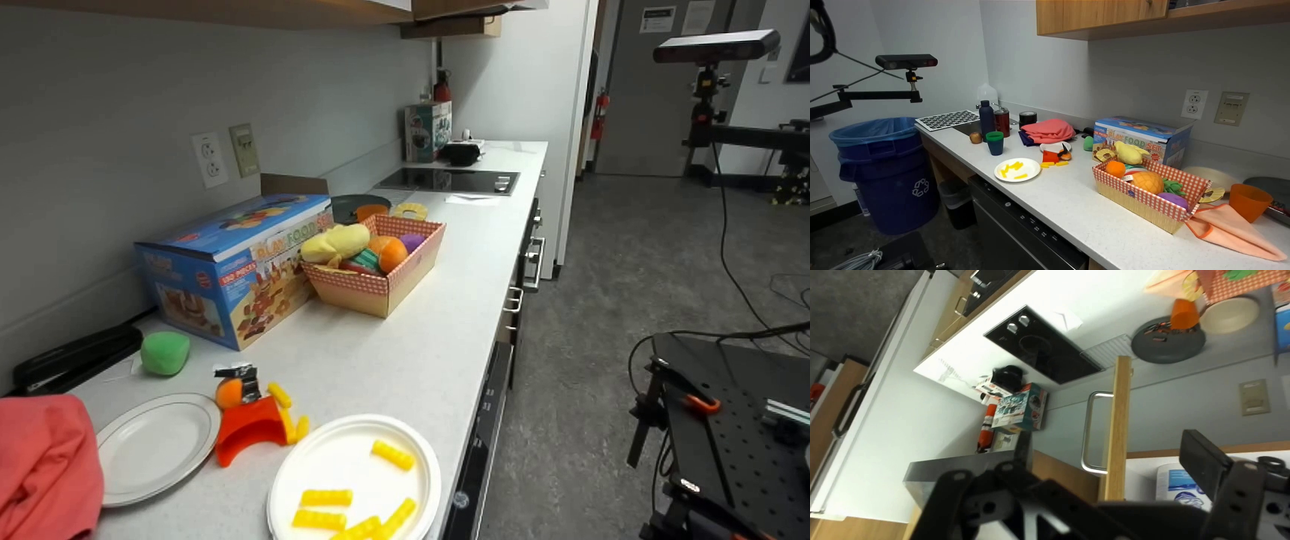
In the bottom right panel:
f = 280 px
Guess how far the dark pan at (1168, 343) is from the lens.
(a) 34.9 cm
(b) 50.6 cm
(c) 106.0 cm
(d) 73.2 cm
(c) 106.0 cm

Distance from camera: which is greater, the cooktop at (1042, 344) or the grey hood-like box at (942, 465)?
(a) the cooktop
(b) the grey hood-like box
(a) the cooktop

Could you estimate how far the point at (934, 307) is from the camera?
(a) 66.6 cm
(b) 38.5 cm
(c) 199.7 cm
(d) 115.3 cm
(c) 199.7 cm

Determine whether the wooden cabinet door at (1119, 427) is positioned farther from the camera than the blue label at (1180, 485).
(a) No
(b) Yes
(a) No

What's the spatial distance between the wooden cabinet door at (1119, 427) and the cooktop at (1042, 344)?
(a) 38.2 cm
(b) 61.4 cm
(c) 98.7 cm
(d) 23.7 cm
(c) 98.7 cm

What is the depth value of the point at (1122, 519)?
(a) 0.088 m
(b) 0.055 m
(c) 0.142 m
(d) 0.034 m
(a) 0.088 m

